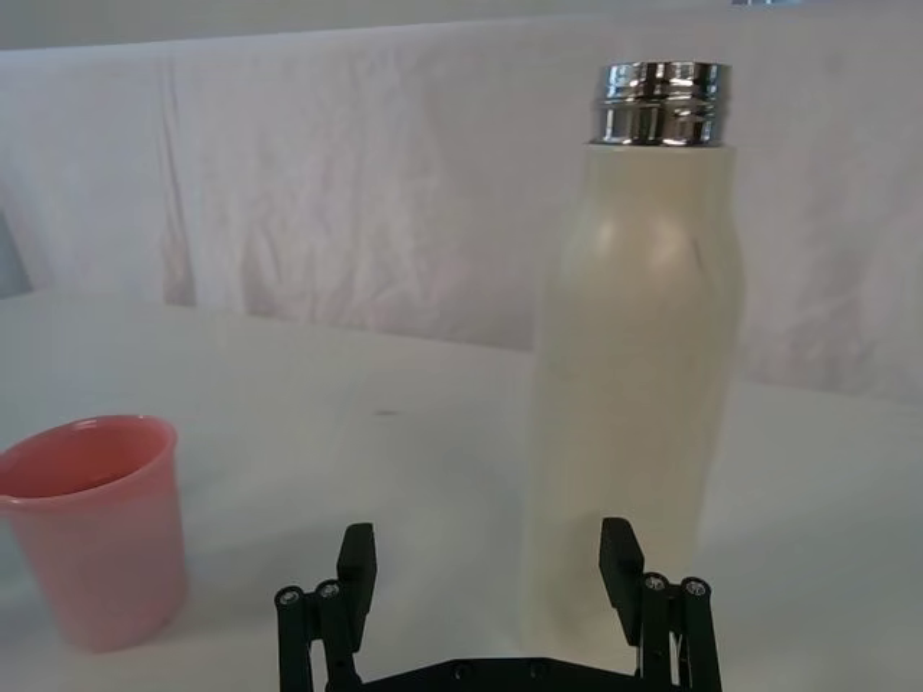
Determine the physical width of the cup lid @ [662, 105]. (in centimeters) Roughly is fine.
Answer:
I'd put it at 2 centimeters.
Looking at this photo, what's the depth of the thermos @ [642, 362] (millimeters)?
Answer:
The camera is 170 millimeters from the thermos @ [642, 362].
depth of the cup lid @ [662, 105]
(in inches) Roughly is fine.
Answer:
Roughly 6 inches from the viewpoint.
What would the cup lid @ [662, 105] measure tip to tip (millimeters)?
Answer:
It's 37 millimeters long.
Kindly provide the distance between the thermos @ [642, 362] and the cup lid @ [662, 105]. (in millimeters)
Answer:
roughly 75 millimeters
